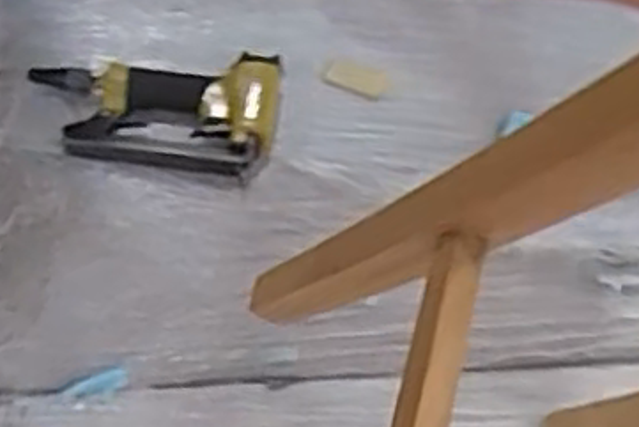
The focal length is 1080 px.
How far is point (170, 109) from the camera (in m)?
1.014
